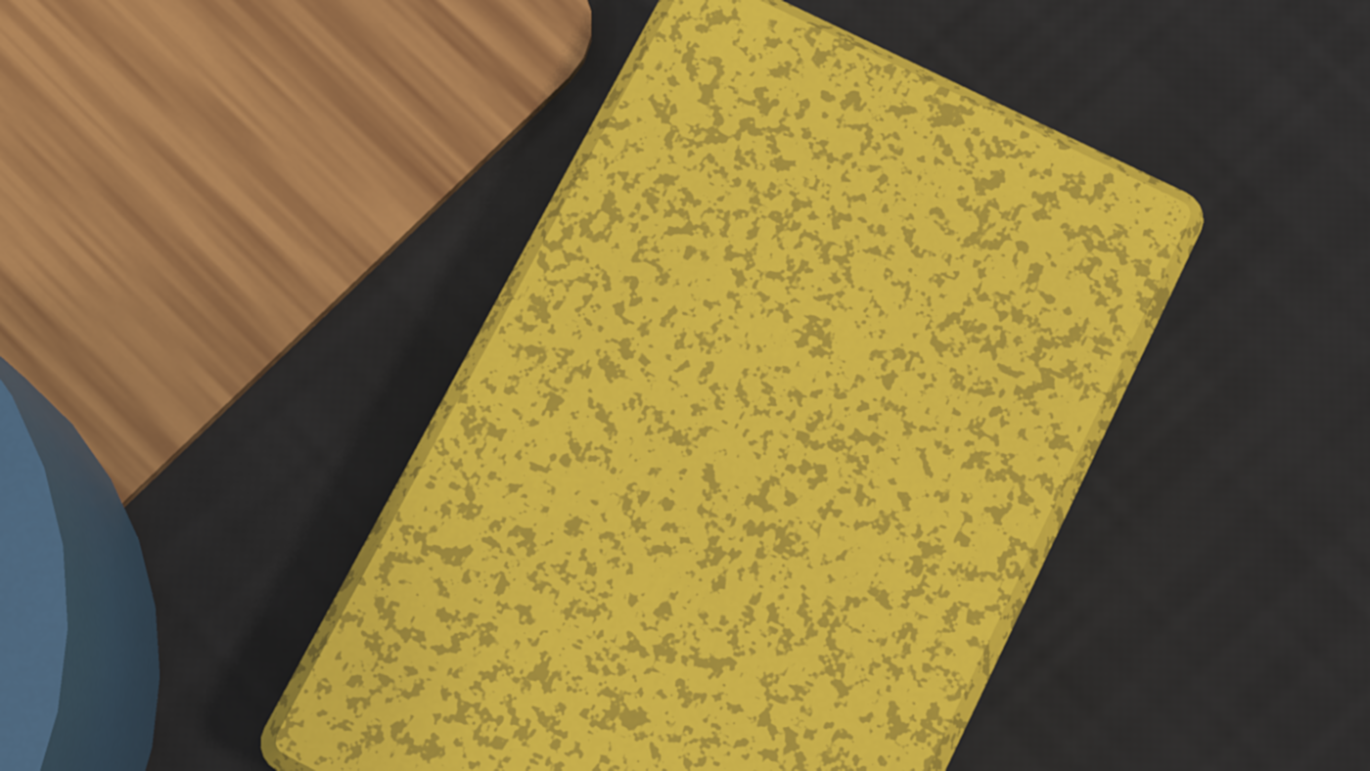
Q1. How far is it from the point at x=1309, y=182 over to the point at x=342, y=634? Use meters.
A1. 0.143

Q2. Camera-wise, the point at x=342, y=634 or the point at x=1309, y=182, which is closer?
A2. point at x=342, y=634

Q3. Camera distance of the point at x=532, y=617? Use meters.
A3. 0.275

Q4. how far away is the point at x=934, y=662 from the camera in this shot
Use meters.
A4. 0.274

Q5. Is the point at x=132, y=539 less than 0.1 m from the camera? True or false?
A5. false

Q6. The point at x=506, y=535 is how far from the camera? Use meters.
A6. 0.277

